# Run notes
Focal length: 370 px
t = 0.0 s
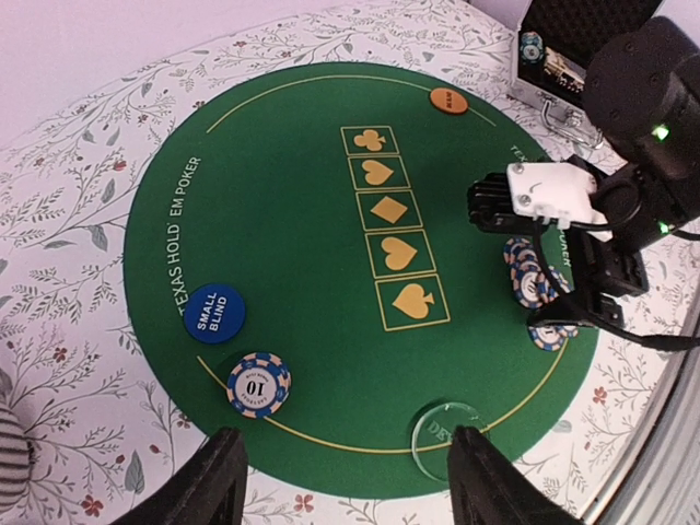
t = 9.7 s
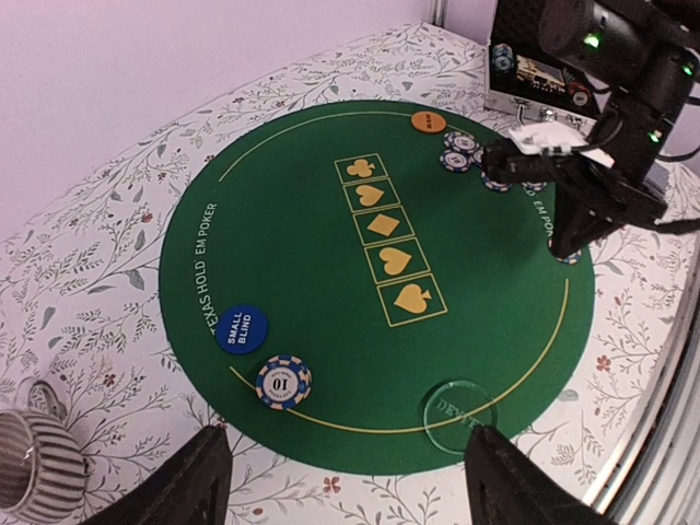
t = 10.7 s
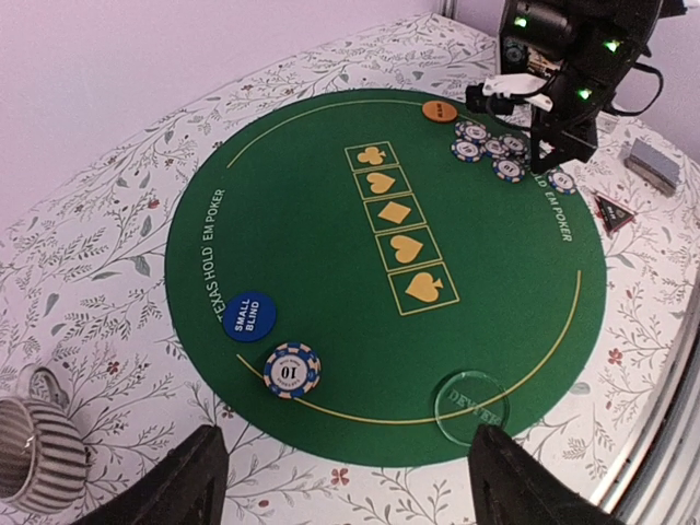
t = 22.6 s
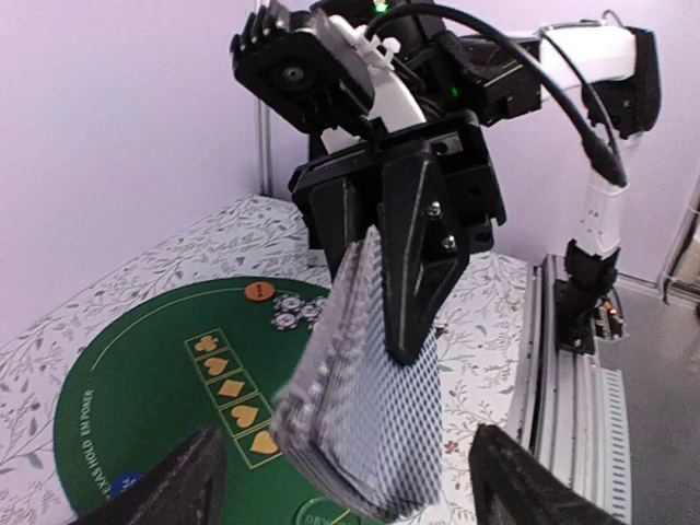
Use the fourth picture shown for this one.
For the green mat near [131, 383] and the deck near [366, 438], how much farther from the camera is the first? Close to 31.1 centimetres.
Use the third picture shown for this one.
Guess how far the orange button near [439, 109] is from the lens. It's about 47.3 centimetres away.
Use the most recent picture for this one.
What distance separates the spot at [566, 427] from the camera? Close to 37.2 centimetres.
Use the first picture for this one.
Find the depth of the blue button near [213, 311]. About 27.1 centimetres from the camera.
